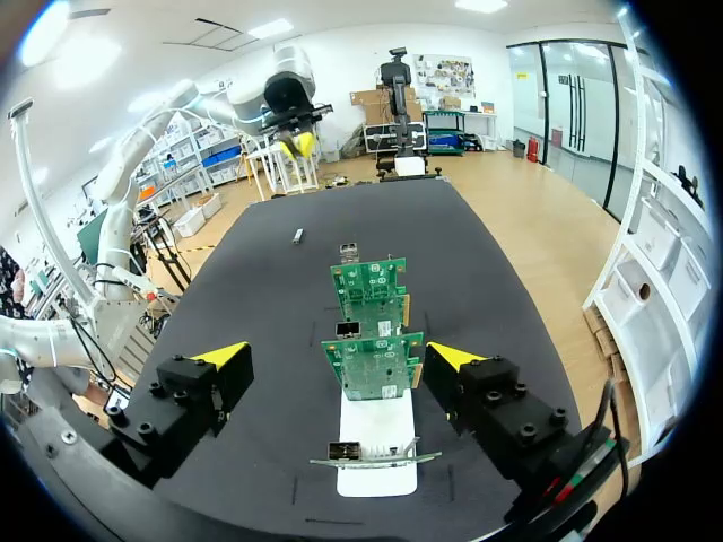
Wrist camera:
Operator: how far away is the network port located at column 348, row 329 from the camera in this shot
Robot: Looks like 14.6 cm.
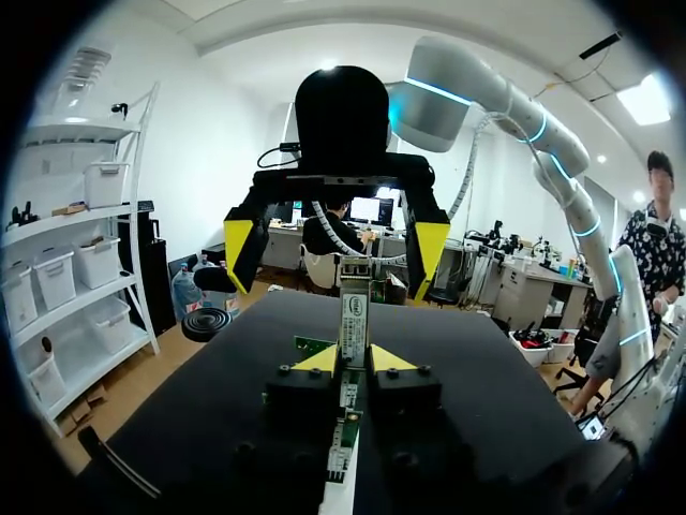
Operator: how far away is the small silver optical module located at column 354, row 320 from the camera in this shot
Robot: Looks like 9.9 cm.
